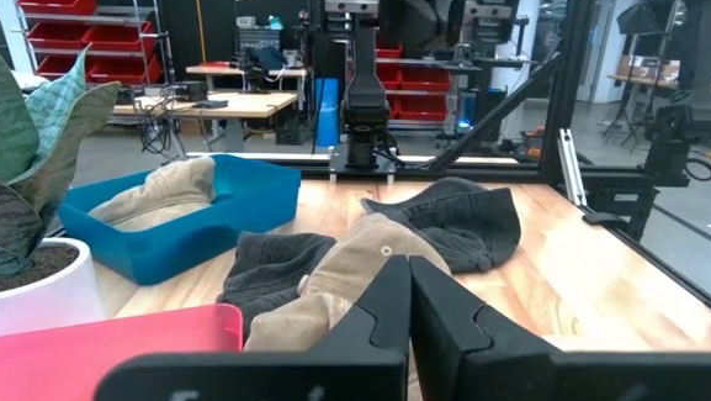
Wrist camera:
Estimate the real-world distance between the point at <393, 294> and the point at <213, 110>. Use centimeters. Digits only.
213
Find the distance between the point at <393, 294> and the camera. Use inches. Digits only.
3
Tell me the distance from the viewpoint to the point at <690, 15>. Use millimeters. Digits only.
689
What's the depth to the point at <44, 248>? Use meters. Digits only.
0.36
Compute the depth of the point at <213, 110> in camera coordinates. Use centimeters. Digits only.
203
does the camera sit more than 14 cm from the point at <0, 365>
yes
